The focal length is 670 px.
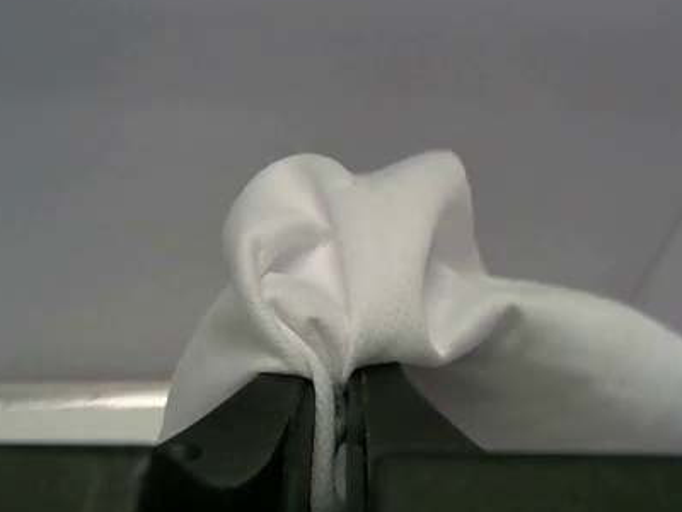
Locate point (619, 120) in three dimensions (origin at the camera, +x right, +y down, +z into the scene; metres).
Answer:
(0.209, -0.102, 0.491)

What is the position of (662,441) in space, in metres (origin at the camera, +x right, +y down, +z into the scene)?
(0.086, 0.049, 0.174)

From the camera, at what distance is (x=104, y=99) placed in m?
0.446

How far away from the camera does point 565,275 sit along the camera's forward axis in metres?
0.613

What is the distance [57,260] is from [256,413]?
0.505 meters

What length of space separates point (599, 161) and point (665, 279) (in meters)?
0.166

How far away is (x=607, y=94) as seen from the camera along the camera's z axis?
0.474 meters

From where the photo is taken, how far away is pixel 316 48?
431 mm

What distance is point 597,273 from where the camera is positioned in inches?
24.21

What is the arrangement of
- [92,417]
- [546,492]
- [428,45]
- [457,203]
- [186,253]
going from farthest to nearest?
1. [92,417]
2. [186,253]
3. [428,45]
4. [457,203]
5. [546,492]

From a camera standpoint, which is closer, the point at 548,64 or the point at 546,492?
the point at 546,492

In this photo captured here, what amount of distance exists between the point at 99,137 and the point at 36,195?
0.246 ft

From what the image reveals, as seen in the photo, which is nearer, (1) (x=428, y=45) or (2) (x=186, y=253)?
(1) (x=428, y=45)

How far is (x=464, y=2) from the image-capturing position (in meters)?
0.416

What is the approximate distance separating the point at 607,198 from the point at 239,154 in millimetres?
303

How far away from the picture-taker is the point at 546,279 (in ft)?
2.012

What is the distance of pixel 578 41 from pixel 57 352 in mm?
516

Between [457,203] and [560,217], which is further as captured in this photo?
[560,217]

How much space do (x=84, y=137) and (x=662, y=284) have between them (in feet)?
1.684

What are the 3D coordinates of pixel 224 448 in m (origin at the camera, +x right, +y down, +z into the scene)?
(-0.013, 0.022, 0.077)

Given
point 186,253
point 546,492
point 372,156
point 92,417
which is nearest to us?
point 546,492

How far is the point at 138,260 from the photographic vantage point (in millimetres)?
553

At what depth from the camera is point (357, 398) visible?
0.318 ft
